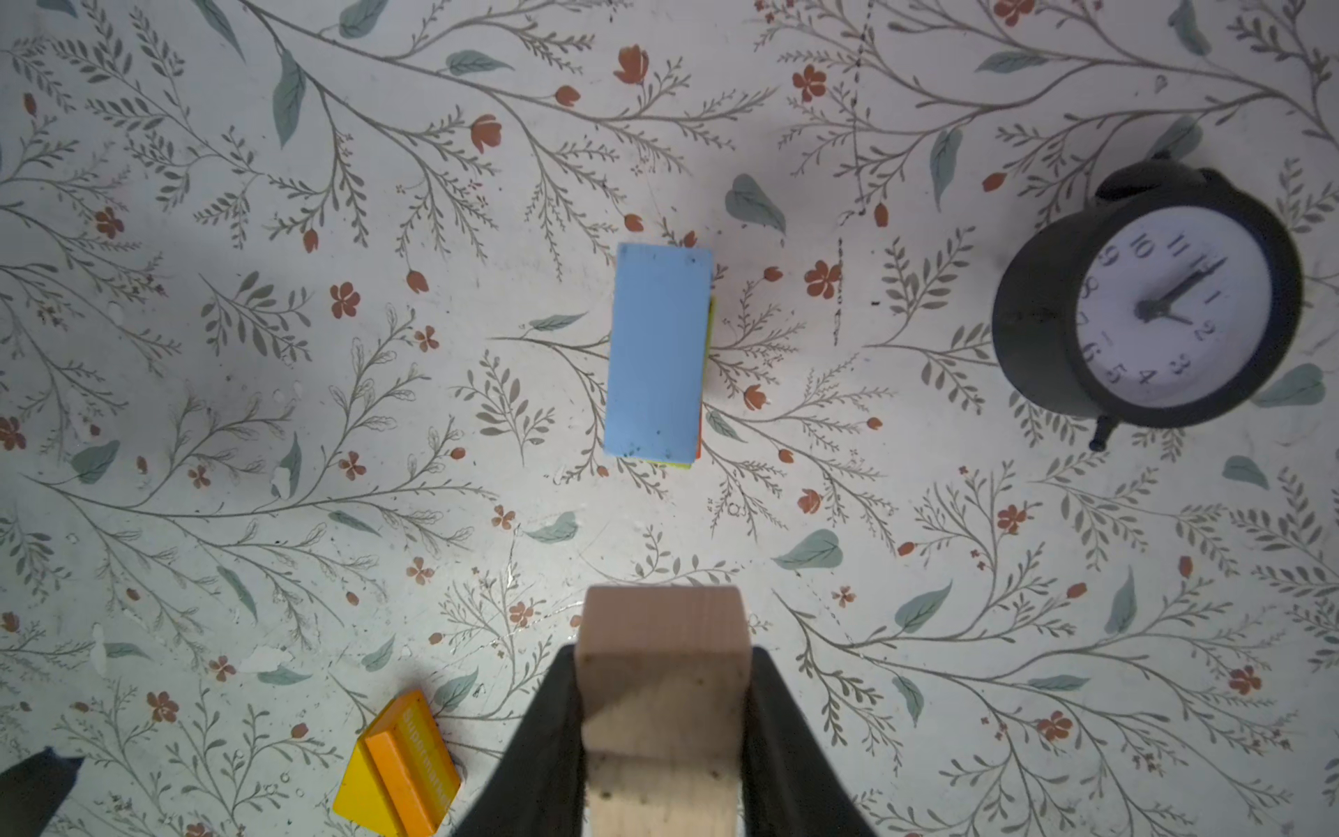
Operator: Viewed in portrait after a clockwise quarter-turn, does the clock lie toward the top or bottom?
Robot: Bottom.
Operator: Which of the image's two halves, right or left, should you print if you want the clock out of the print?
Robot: Left.
